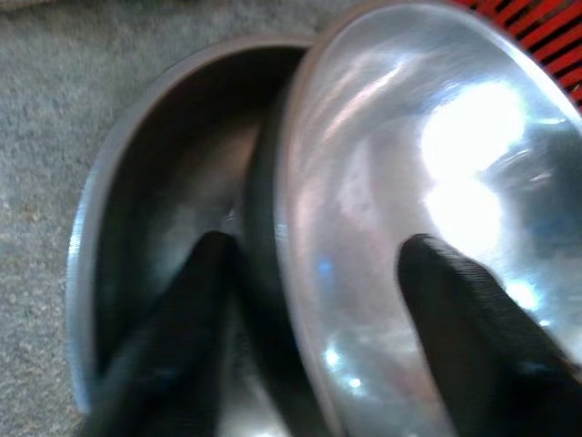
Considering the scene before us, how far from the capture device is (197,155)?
120mm

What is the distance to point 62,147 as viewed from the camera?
0.345 ft

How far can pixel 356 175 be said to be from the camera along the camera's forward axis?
138 millimetres

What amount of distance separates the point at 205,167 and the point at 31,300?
6.0 centimetres

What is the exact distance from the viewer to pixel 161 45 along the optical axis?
0.429ft

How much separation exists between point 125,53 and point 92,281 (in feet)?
0.26

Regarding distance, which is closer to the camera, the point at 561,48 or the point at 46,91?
the point at 46,91

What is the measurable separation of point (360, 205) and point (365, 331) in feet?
0.15

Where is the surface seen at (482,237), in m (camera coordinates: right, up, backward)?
(0.086, -0.010, -0.163)

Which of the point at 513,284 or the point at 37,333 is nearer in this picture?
the point at 37,333

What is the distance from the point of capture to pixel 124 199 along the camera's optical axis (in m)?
0.10

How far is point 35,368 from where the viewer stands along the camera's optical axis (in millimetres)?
90

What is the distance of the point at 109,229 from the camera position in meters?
0.09

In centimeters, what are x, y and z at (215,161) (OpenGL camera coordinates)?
(-2.5, 1.8, -12.4)

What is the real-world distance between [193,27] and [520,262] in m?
0.17

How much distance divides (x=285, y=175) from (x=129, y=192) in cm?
4.8

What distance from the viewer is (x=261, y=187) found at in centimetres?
8.0

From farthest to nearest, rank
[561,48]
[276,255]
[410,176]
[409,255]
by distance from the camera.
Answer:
[561,48]
[410,176]
[409,255]
[276,255]

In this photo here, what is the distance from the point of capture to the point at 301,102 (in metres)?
0.08

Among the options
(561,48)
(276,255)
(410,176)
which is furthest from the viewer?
(561,48)

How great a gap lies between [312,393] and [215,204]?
0.232 ft

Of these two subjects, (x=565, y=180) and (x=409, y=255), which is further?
(x=565, y=180)

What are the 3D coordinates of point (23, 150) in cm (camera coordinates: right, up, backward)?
(-7.3, 1.7, -10.0)
